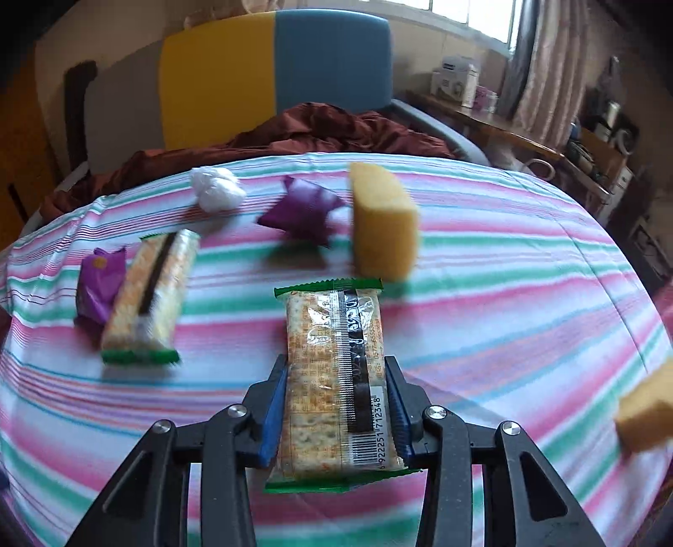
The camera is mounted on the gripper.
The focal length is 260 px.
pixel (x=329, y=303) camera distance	12.9 cm.
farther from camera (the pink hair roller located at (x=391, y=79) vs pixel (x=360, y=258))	Pink hair roller not visible.
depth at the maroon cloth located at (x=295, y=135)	39.0 cm.
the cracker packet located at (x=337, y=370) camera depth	10.5 cm.
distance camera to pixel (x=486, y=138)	57.6 cm.
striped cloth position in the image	(x=484, y=295)
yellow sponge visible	Yes.
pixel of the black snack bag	Not in frame.
